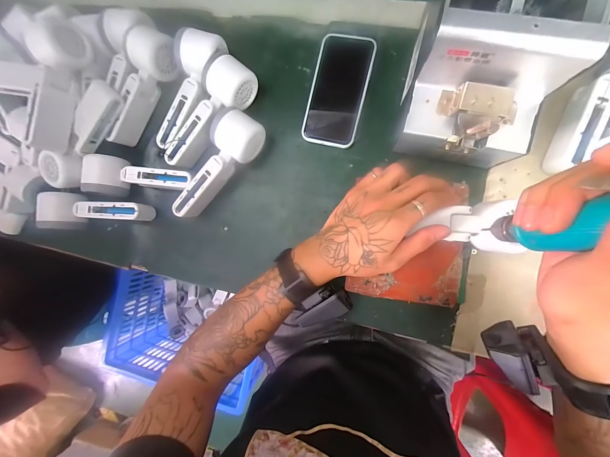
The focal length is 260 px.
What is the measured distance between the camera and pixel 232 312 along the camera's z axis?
324mm

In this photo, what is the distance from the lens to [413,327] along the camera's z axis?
1.159 ft

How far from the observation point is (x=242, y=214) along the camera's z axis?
15.51 inches

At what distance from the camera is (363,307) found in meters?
0.358

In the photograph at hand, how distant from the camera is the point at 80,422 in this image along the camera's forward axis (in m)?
1.082

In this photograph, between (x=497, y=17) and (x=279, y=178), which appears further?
(x=279, y=178)

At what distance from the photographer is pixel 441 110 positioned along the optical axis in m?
0.271

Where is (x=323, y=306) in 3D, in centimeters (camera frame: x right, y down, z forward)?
(2.2, 9.3, 31.3)

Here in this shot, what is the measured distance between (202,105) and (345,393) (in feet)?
1.427

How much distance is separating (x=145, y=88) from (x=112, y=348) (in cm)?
74.4

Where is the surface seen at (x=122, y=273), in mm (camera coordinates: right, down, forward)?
(-502, 125, 725)

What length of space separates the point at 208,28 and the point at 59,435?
1546 millimetres

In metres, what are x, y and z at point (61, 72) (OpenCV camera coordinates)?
(-0.311, -0.199, 0.335)

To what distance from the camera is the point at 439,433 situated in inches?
13.47

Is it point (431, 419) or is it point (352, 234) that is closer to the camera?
point (352, 234)

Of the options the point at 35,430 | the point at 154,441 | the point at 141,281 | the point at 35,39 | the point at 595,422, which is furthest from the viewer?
the point at 35,430

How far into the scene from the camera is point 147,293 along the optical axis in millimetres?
846

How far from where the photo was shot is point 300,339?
504 mm

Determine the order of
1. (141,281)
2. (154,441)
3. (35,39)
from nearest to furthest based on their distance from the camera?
(154,441)
(35,39)
(141,281)

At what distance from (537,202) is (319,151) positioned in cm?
25.3

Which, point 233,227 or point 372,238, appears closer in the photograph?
point 372,238

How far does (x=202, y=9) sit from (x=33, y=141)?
287 mm

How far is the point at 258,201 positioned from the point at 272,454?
29.5 centimetres
